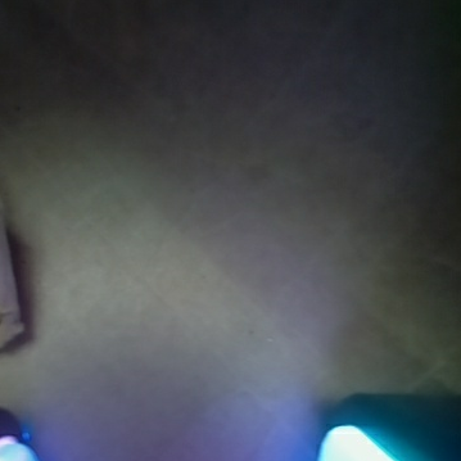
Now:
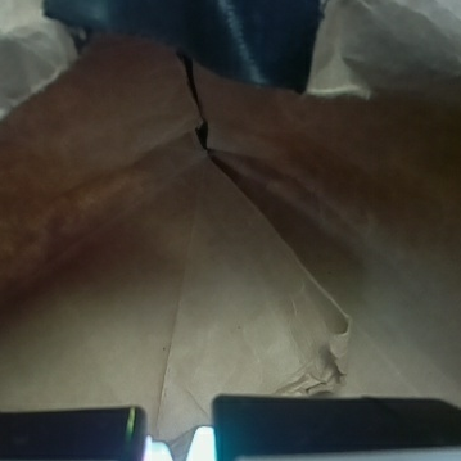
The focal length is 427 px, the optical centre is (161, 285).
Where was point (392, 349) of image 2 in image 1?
[132, 249]
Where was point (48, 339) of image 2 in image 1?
out of view
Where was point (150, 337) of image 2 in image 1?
out of view
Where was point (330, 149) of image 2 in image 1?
out of view
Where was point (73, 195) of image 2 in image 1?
out of view
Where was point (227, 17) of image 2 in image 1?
out of view
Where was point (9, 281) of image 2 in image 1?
out of view
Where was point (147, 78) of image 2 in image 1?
out of view
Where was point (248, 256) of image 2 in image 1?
out of view
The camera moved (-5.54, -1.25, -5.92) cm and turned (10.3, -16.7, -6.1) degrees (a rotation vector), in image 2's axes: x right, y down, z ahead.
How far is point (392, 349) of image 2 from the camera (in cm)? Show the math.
Same point in image 1: (132, 249)
Lens distortion: too large to triangulate
Depth by eye: about 12.9 cm
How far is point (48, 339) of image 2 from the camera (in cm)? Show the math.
Same point in image 1: out of view, so can't triangulate
Depth by eye: about 15.2 cm
